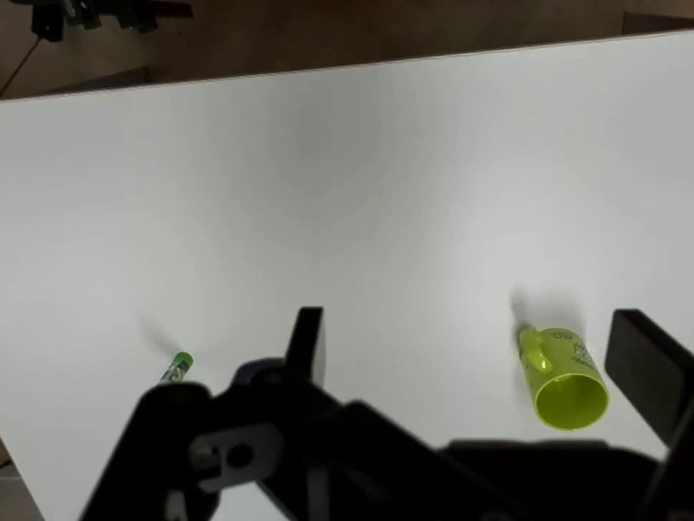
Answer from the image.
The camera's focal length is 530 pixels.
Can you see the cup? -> yes
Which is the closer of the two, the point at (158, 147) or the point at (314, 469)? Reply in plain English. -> The point at (314, 469) is closer.
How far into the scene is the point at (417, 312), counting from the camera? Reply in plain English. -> Estimated at 68.7 cm.
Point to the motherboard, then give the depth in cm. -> I don't see any motherboard in this image.
